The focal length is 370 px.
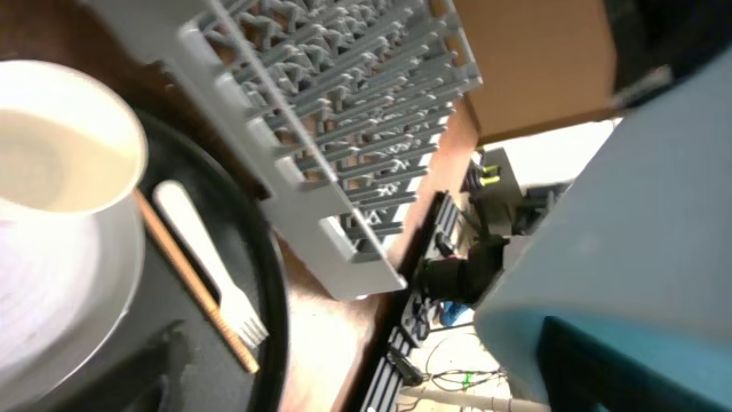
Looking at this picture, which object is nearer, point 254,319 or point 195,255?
point 195,255

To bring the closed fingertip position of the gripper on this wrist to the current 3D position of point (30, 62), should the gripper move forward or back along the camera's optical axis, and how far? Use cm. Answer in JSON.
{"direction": "forward", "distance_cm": 7.9}

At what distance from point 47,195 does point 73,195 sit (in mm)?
22

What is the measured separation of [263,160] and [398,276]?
0.562ft

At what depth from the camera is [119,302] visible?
10.09 inches

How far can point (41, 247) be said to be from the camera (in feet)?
0.766

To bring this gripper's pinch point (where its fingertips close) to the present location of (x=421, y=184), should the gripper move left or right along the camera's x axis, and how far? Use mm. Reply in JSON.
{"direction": "right", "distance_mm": 95}

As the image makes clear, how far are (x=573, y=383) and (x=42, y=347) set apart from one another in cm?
29.1

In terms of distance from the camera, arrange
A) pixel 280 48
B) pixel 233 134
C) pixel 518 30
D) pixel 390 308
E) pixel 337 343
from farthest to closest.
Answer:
pixel 518 30, pixel 390 308, pixel 337 343, pixel 280 48, pixel 233 134

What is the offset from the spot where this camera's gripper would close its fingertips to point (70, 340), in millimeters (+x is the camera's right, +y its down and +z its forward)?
(-191, 53, 143)

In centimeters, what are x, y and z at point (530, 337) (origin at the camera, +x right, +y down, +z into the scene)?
(4.2, 3.3, 9.4)

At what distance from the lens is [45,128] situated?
227mm

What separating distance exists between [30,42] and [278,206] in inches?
8.33

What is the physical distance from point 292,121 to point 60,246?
176 mm

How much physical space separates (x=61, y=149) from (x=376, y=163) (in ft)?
0.989

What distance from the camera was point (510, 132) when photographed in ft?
3.122

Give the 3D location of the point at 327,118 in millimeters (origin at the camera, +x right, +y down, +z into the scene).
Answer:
(-50, -112, 473)

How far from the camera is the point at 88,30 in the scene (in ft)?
0.909

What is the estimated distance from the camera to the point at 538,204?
7.864ft

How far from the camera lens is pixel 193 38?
0.272 meters

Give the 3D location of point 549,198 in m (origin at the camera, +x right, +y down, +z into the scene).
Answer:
(1.169, -0.053, 2.368)

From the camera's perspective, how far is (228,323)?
12.67 inches

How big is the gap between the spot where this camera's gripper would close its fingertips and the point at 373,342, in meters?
0.416

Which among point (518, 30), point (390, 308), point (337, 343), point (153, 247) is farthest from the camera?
point (518, 30)

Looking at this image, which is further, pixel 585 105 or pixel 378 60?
pixel 585 105

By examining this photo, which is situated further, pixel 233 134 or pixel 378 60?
pixel 378 60

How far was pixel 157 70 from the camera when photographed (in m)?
0.313
